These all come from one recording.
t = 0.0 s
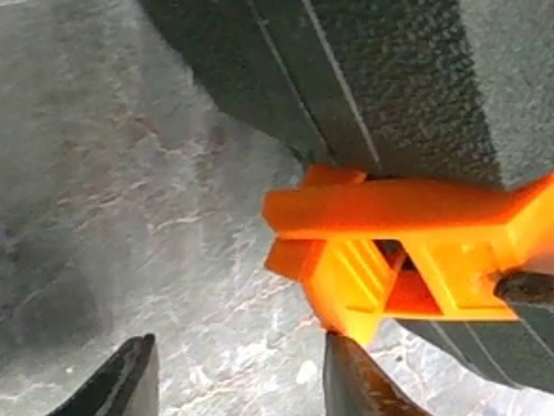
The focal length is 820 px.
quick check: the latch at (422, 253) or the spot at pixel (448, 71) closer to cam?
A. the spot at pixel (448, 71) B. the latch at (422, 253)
A
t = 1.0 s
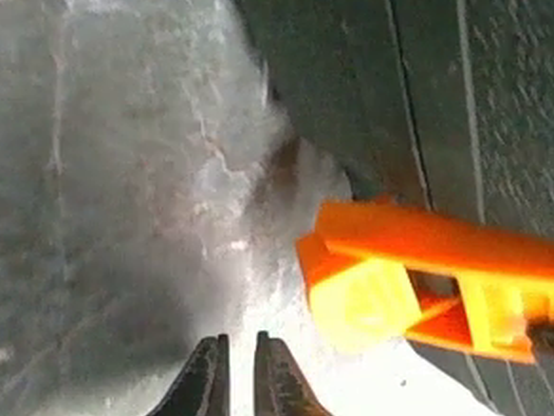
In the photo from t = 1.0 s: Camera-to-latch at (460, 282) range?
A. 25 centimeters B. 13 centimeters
B
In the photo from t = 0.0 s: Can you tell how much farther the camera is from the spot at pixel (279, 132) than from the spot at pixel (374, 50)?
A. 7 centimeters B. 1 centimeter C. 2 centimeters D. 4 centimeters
D
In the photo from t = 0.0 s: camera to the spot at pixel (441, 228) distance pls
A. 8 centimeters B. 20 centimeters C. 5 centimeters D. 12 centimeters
D
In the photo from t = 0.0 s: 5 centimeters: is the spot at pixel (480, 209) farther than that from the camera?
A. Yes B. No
A
